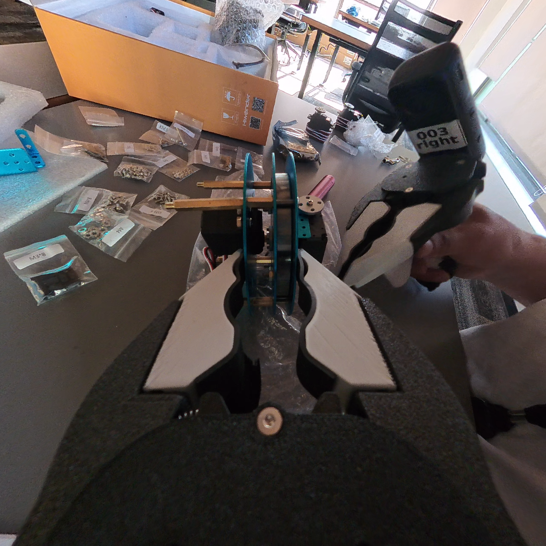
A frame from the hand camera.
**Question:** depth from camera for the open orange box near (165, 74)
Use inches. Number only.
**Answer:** 12.0

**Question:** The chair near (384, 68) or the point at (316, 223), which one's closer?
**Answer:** point at (316, 223)

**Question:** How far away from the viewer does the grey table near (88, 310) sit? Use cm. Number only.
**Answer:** 17.5

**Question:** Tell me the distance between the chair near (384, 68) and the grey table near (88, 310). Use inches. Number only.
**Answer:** 91.8

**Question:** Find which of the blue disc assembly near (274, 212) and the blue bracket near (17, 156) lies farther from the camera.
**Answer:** blue bracket

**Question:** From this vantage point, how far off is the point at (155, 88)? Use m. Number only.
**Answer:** 0.316

